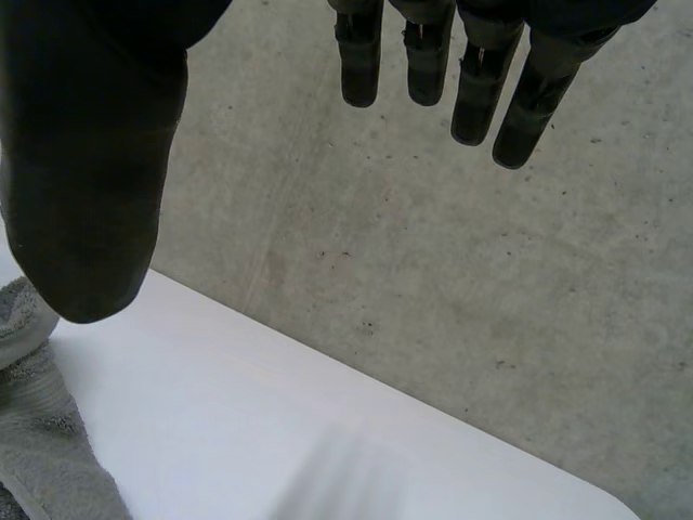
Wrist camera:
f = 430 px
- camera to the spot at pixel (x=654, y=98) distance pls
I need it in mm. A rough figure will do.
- 545mm
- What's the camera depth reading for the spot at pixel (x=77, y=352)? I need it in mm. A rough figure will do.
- 486mm
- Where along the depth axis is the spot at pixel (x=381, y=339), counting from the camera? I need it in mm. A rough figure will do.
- 674mm
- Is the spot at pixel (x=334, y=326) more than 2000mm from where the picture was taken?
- no
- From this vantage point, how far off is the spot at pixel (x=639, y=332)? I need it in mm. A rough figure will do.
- 575mm
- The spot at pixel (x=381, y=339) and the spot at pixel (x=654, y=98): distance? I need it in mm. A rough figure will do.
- 495mm
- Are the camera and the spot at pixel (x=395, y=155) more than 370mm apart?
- yes
